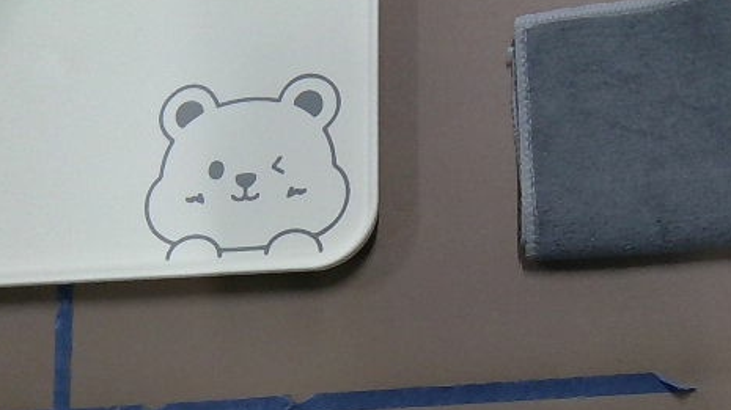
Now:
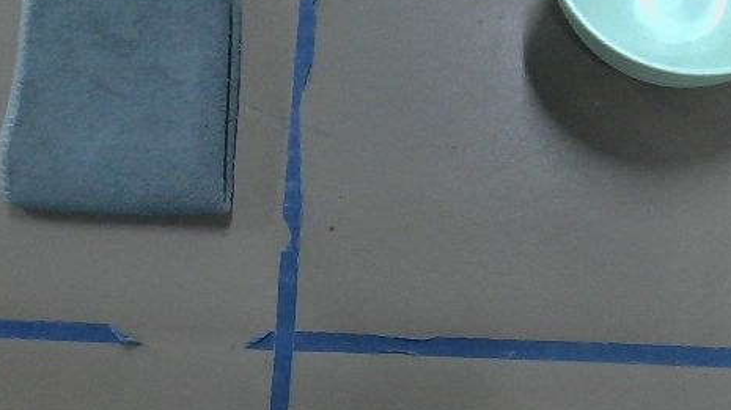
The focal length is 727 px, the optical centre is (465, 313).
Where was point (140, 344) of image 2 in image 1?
[694, 391]
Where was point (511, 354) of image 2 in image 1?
out of view
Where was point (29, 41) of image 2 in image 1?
[528, 89]
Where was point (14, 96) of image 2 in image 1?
[523, 146]
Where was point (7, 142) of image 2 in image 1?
[527, 192]
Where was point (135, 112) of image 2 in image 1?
[659, 146]
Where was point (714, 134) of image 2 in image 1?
out of view
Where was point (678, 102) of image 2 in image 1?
out of view
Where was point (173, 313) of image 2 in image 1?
[726, 353]
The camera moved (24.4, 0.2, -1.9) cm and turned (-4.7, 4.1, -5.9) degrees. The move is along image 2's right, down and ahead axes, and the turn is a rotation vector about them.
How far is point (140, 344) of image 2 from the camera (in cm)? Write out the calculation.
In image 1: (694, 391)
Lens distortion: small
With the camera's turn undone = (694, 391) rotated by (4.7, -4.1, 5.9) degrees = (631, 350)
Disparity in x = 631 - 140 = 491 px
Pixels from centre = 631 - 465 = 166 px
Depth = (focal length * move right - pixels from centre * move ahead) / disparity = (727 * 24.4 - 166 * (-1.9)) / 491 = (17738.8 - (-315.4)) / 491 = 18054.2 / 491 = 36.8 cm
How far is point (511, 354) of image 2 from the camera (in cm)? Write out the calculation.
In image 1: out of view, so can't triangulate
Depth: about 35.7 cm
